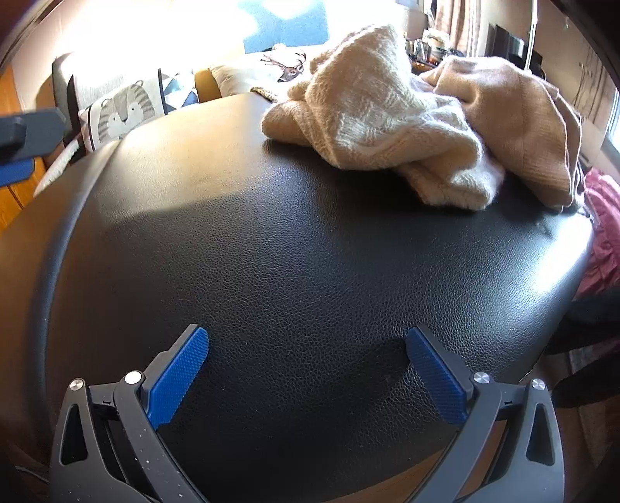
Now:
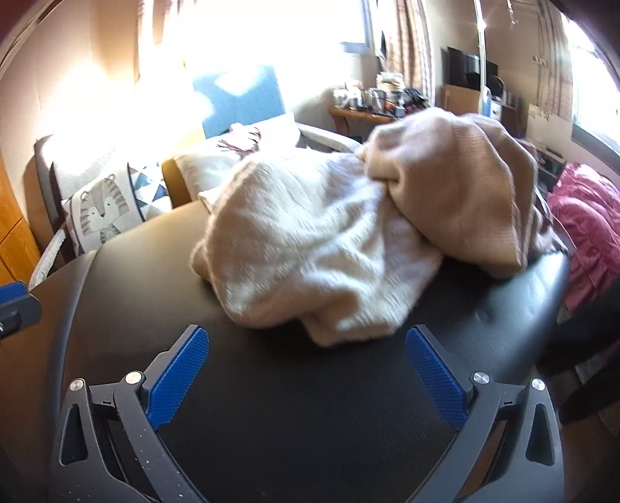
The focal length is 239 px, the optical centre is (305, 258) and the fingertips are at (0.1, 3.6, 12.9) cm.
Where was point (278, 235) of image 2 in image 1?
[401, 85]
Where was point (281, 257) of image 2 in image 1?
[396, 107]
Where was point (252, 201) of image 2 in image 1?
[383, 47]
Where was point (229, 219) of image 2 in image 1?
[358, 53]
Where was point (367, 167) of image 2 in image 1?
[437, 85]
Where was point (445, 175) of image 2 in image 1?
[512, 106]
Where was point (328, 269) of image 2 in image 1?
[444, 123]
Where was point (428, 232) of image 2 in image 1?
[495, 147]
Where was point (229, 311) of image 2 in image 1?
[336, 146]
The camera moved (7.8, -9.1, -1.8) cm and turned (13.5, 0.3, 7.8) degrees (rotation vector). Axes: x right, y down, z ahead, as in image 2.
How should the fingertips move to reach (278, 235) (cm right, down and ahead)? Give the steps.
Match in image 1: (401, 85)
Lens distortion: too large to triangulate
Depth by eye ≈ 18.5 cm
Right of the camera = (x - centre x) × depth / focal length = (278 - 305) × 18.5 / 239 = -2.1 cm
Down from the camera = (y - centre y) × depth / focal length = (235 - 258) × 18.5 / 239 = -1.8 cm
Offset = (right, down, depth) - fingertips = (-2.1, -1.8, 18.5) - (0.1, 3.6, 12.9) = (-2.2, -5.4, 5.6) cm
Between the fingers? no
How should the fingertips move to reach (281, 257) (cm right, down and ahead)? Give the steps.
Match in image 1: (396, 107)
Lens distortion: too large to triangulate
Depth by eye ≈ 18.8 cm
Right of the camera = (x - centre x) × depth / focal length = (281 - 305) × 18.8 / 239 = -1.9 cm
Down from the camera = (y - centre y) × depth / focal length = (257 - 258) × 18.8 / 239 = -0.1 cm
Offset = (right, down, depth) - fingertips = (-1.9, -0.1, 18.8) - (0.1, 3.6, 12.9) = (-2.0, -3.7, 5.9) cm
Between the fingers? no
